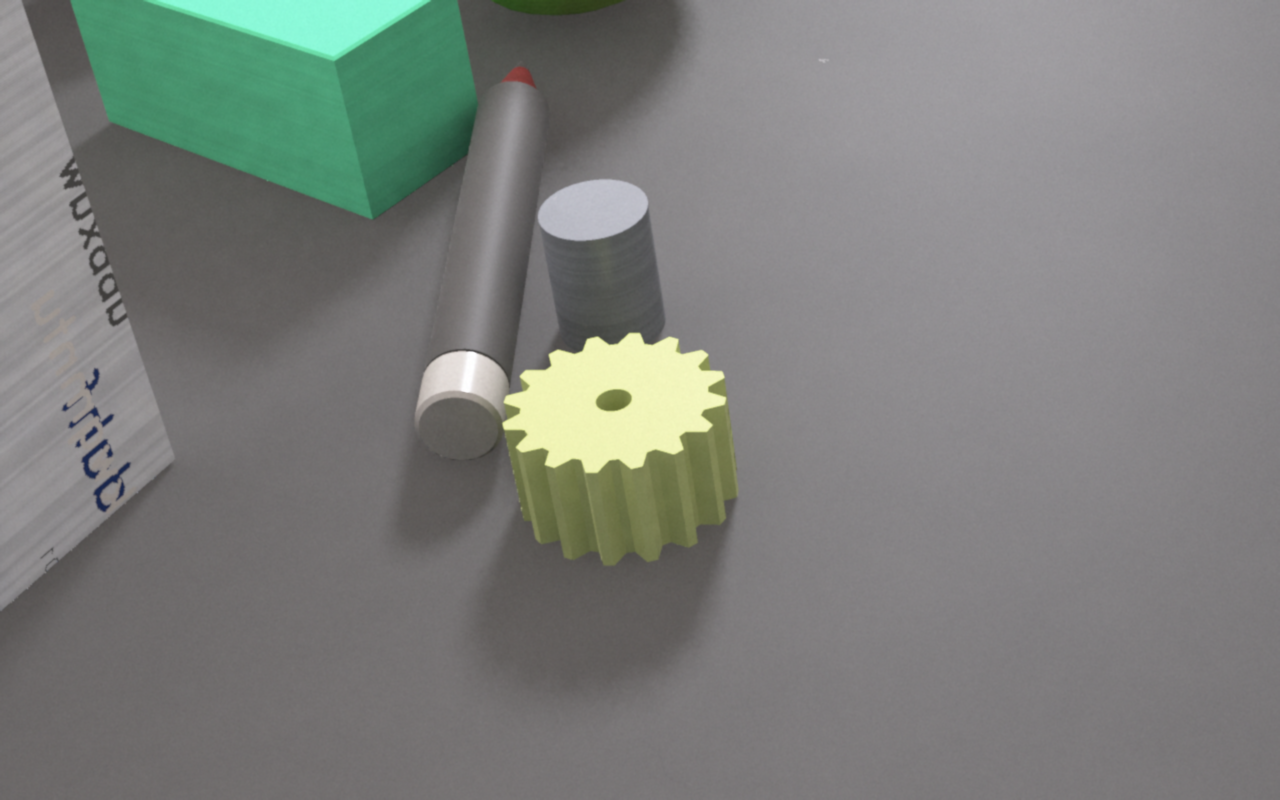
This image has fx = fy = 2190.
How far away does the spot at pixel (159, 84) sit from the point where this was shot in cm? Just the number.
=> 54.5
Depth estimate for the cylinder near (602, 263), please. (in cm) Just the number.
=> 44.6
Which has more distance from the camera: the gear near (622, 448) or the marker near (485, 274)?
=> marker
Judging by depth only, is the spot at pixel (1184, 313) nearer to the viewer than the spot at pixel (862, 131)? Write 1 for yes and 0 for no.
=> 1
